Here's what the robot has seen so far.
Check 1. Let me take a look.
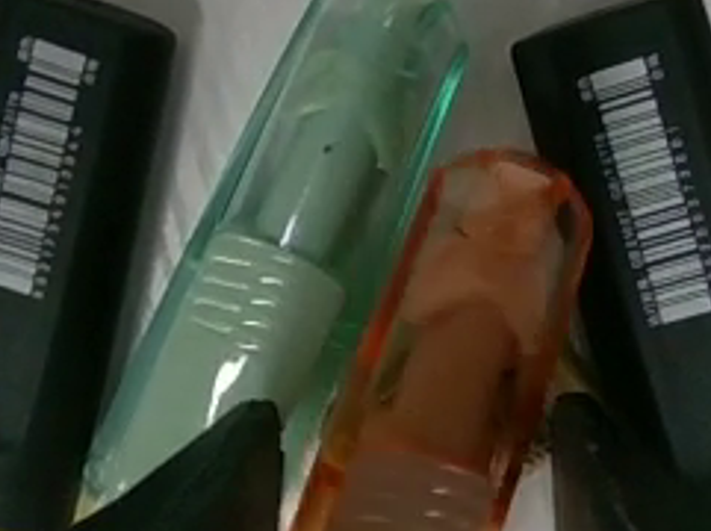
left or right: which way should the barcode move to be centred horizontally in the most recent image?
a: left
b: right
a
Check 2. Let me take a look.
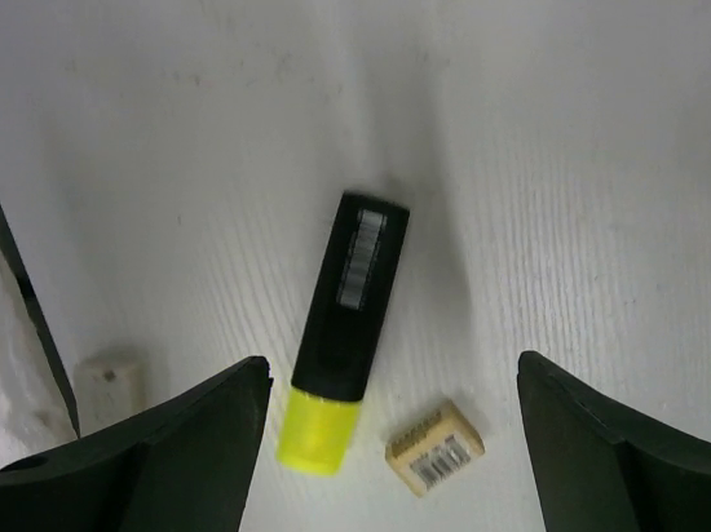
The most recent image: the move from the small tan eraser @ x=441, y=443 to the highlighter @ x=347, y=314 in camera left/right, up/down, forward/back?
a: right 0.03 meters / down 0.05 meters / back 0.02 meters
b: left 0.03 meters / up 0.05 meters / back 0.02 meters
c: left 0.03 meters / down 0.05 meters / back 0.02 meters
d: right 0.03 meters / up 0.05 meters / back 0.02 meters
b
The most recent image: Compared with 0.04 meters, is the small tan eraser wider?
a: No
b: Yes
a
